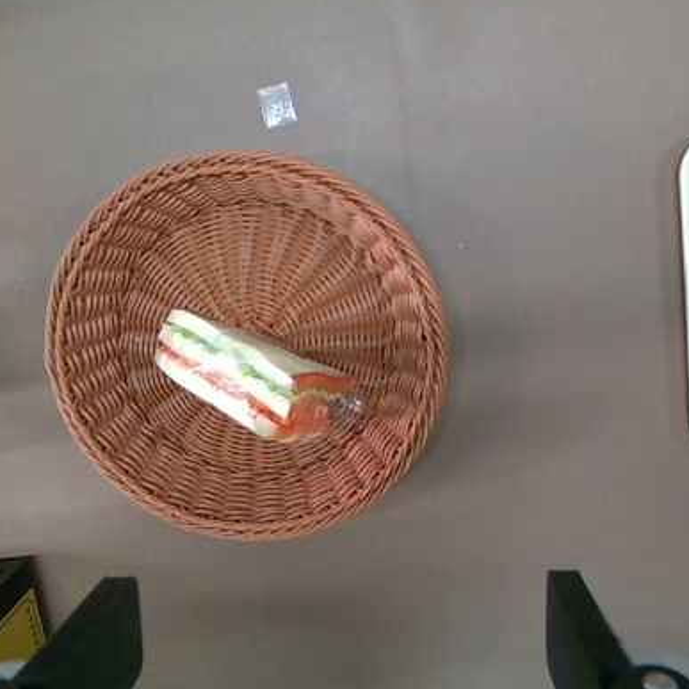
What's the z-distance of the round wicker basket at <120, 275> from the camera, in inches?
20.8 inches from the camera.
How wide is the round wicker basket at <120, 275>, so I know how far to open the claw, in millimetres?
Something like 297 millimetres.
